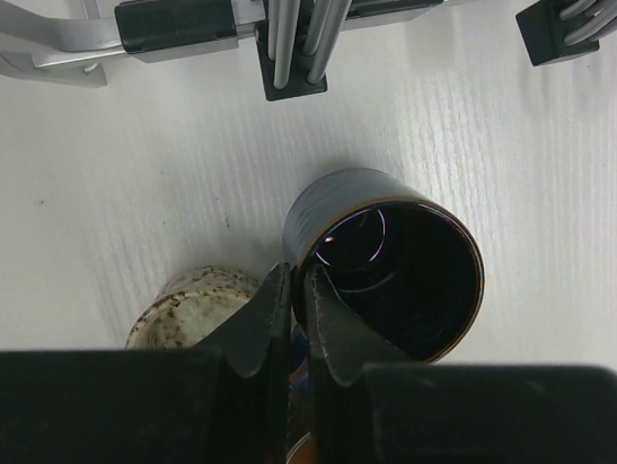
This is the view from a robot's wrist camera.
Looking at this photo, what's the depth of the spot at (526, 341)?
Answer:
about 0.251 m
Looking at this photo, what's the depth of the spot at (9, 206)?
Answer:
about 0.198 m
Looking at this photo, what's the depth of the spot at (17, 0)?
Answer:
about 0.175 m
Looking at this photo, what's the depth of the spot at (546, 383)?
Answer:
about 0.033 m
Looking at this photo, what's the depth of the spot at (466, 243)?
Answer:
about 0.145 m
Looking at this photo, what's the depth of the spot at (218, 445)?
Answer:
about 0.040 m
